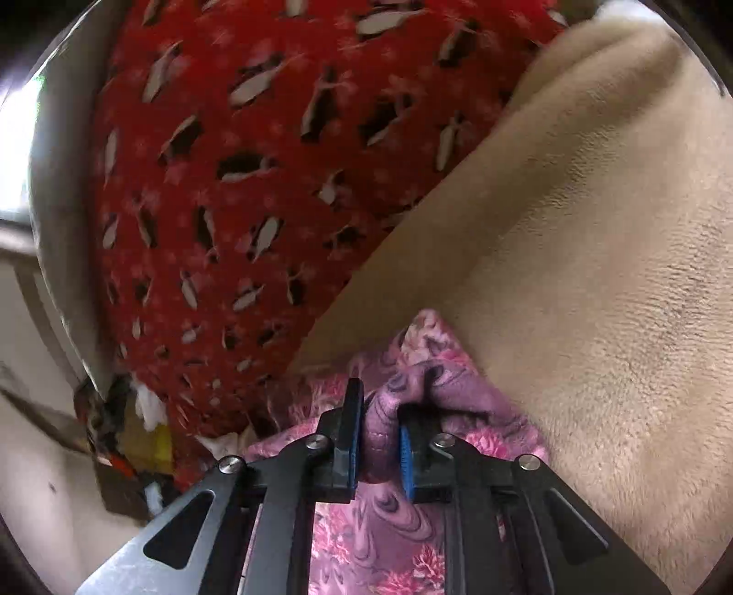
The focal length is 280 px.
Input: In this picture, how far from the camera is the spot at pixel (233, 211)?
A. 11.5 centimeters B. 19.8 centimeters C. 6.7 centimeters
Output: B.
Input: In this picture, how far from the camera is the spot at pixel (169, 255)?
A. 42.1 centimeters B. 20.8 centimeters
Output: B.
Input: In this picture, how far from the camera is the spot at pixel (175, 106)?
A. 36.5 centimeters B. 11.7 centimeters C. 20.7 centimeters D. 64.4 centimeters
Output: B.
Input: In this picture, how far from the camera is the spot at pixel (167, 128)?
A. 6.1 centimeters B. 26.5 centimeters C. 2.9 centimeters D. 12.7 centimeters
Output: D.
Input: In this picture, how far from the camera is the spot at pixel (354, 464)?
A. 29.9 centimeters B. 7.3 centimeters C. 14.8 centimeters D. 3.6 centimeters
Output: B.
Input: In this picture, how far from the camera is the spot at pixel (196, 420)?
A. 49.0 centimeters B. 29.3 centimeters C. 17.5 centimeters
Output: A.
